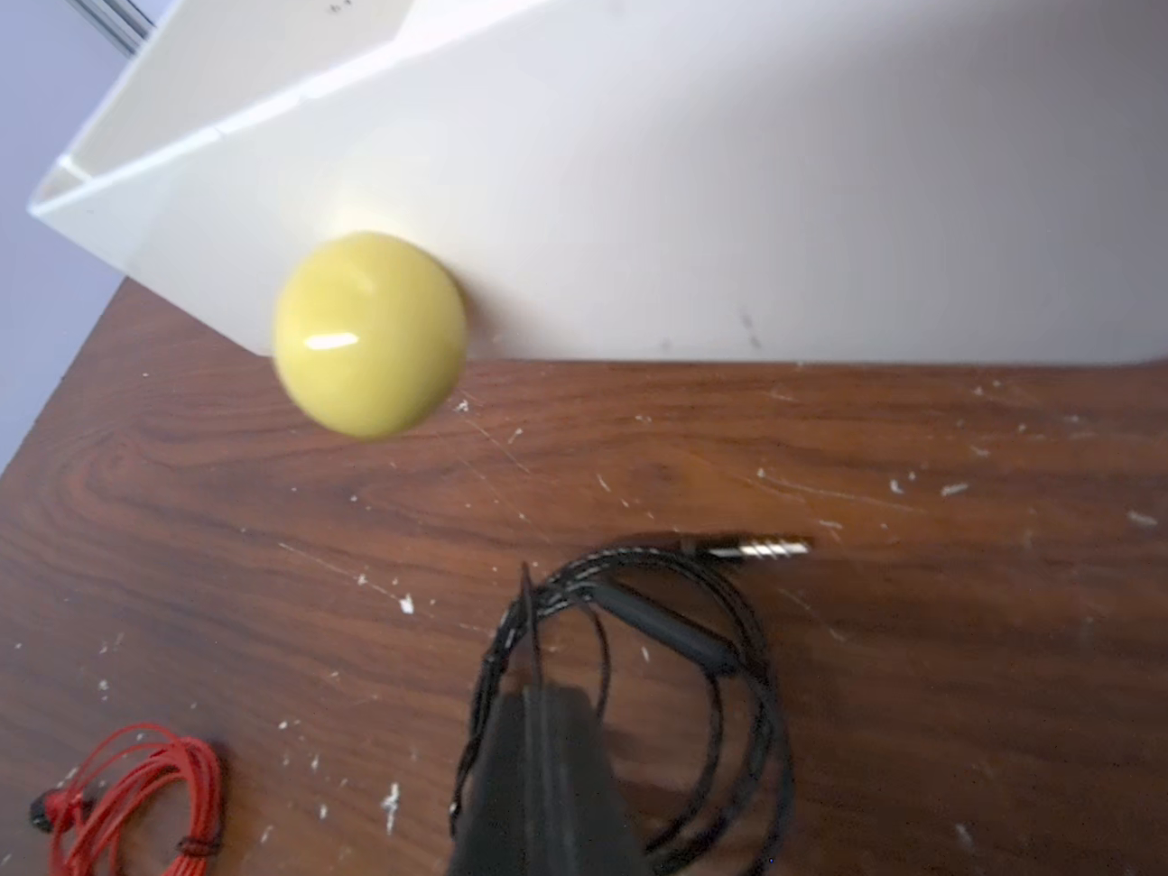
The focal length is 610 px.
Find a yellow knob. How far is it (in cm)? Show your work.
Position in the image: (370, 336)
Edge pixels: (313, 419), (424, 252)
Size in the image = √((424 - 313)² + (419 - 252)²) = 201 px
Actual size ≈ 2.9 cm
Depth = focal length · actual size / size in the image = 610 · 2.9 / 201 = 8.8 cm
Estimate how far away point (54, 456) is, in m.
0.451
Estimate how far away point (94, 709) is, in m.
0.261
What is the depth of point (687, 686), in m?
0.139
